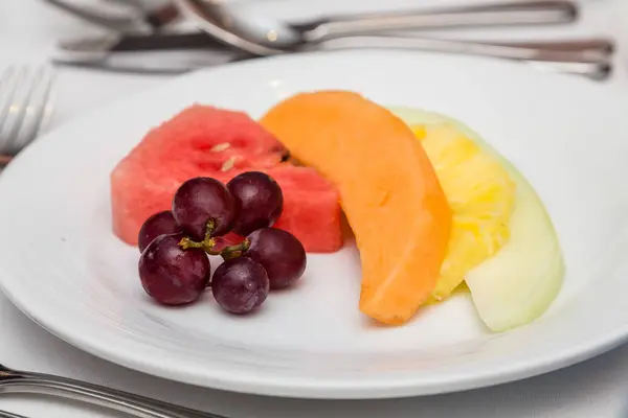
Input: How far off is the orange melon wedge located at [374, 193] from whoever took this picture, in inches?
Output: Around 18.2 inches.
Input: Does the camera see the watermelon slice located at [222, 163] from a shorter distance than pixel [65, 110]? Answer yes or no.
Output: Yes.
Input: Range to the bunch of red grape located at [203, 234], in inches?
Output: About 17.1 inches.
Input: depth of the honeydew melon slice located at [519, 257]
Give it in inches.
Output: About 17.5 inches from the camera.
